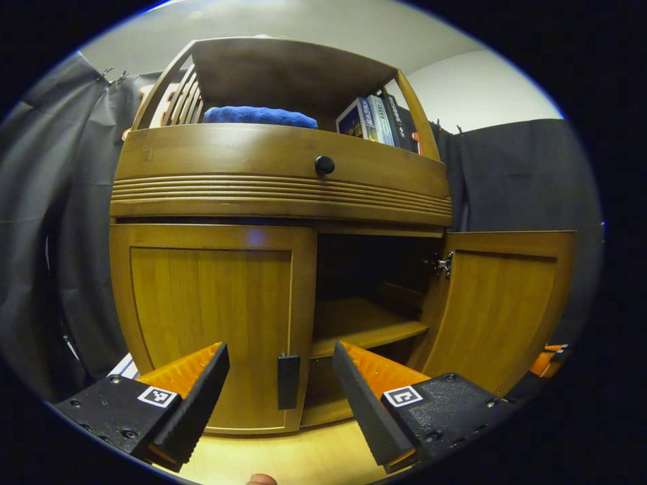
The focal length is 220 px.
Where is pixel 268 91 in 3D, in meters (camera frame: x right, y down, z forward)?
(-0.152, -0.584, 0.546)

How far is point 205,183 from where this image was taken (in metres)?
0.214

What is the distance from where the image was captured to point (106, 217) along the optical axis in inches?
16.28

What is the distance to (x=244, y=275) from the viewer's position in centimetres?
24.3

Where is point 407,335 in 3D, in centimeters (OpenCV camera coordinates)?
(17.2, 20.1, 36.3)

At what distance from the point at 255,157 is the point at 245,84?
0.551 metres

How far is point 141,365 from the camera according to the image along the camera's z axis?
0.179 meters

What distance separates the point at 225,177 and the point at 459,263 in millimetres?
392

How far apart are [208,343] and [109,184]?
26.15 inches

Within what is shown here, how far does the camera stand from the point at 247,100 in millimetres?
575

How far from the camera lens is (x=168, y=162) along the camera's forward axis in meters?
0.195

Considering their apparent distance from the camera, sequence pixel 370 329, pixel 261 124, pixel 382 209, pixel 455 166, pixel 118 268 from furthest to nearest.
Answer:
pixel 455 166
pixel 370 329
pixel 382 209
pixel 261 124
pixel 118 268

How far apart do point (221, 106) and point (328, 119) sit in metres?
0.395

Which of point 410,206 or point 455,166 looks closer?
point 410,206

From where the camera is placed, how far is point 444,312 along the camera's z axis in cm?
34.3

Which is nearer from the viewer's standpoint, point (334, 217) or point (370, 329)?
point (334, 217)

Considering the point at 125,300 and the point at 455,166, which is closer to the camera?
the point at 125,300

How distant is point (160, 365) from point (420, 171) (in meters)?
0.549

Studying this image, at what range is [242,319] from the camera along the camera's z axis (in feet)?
0.802

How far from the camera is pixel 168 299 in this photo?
20.3 centimetres

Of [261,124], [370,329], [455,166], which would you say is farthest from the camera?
[455,166]

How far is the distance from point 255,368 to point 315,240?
0.751 ft

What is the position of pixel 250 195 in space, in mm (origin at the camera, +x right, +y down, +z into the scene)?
(-83, -63, 234)
